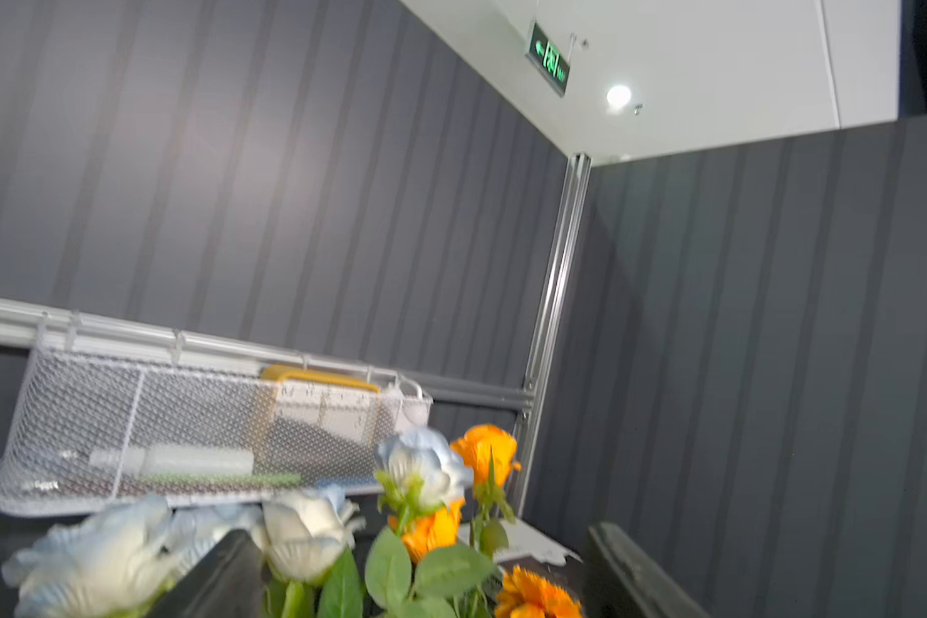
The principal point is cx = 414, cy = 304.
> Give me the signed offset of the orange marigold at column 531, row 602 from the camera along each of the axes x right, y down, z forward, in millimeters.
[100, 237, 364]
